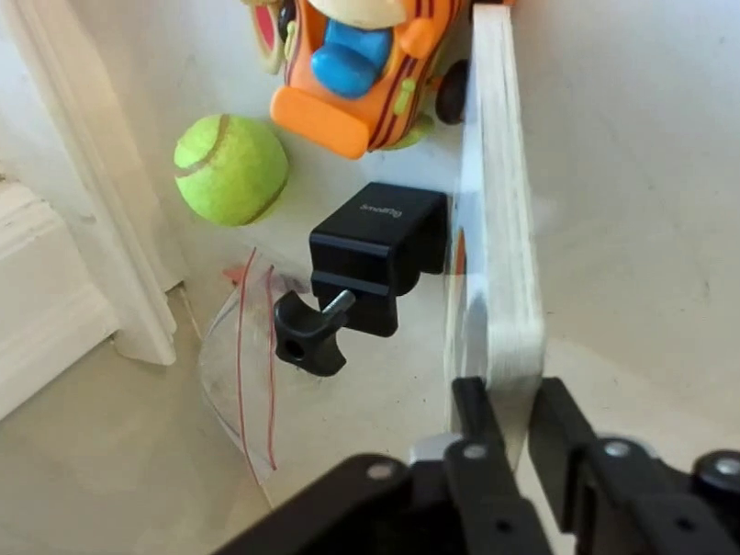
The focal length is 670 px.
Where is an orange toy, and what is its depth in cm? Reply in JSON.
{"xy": [367, 84], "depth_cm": 29.5}
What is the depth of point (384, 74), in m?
0.296
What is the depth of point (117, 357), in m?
0.521
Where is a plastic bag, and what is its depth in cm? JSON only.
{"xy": [248, 368], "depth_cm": 41.4}
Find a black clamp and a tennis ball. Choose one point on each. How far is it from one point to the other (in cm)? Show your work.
Black clamp: at (376, 243), depth ~ 33.4 cm
Tennis ball: at (230, 169), depth ~ 37.4 cm
Difference across the image ~ 9.4 cm
Depth difference = 37.4 - 33.4 = 4.0 cm
Straight-line distance = sqrt(difference across the image**2 + depth difference**2) = sqrt(9.4**2 + 4.0**2) = 10.2 cm
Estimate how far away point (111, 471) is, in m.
0.531
